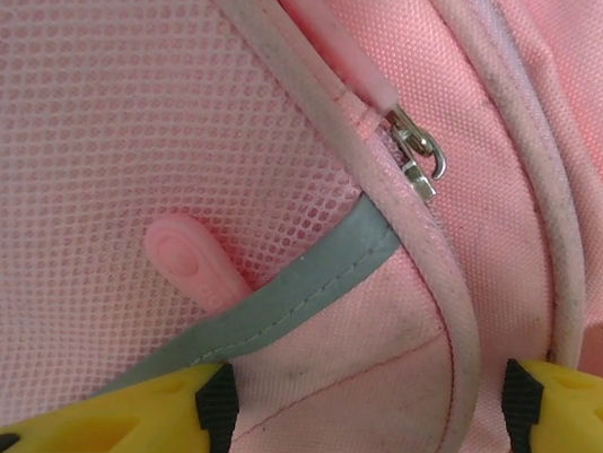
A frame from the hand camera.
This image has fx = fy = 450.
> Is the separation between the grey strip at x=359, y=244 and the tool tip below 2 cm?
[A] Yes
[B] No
B
